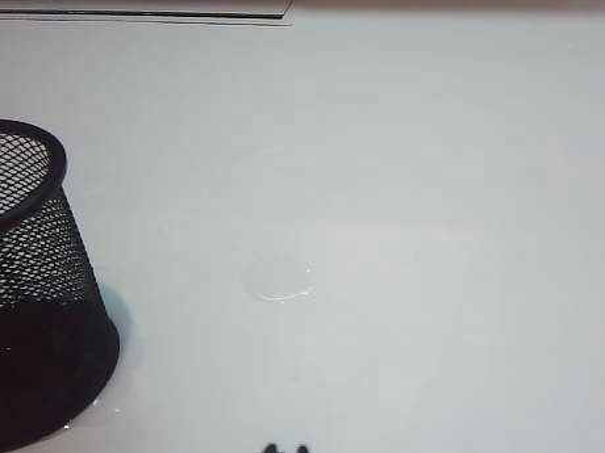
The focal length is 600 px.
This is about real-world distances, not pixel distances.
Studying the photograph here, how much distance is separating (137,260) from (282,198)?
3.70 inches

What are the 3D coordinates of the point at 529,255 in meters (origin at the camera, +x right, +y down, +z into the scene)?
(0.122, 0.015, 0.314)

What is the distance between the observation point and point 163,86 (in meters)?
0.515

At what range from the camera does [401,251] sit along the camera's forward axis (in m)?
0.323

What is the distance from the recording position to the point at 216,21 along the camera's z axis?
2.118 feet

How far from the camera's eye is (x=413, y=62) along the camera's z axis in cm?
53.5

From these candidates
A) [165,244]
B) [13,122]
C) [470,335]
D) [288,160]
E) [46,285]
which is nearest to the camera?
[46,285]

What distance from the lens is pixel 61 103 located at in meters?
0.497

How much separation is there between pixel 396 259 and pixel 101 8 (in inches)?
20.92

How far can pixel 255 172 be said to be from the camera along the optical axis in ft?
1.306

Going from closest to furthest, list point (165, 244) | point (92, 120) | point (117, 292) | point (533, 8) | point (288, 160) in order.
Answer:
point (117, 292) < point (165, 244) < point (288, 160) < point (92, 120) < point (533, 8)

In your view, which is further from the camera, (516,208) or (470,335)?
(516,208)

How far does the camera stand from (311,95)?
49.1 cm

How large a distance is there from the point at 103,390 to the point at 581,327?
0.706 feet

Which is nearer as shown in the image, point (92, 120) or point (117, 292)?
point (117, 292)

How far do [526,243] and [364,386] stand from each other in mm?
134

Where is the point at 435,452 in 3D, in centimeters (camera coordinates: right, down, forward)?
(5.1, 8.6, 22.4)

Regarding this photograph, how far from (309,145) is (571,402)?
0.821ft

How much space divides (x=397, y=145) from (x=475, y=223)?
102mm

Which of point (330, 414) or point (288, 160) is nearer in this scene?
point (330, 414)

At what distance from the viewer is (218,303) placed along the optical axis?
0.298 m

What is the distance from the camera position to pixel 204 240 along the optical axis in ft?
1.119

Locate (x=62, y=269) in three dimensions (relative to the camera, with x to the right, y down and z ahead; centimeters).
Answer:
(-8.8, 1.6, 22.8)
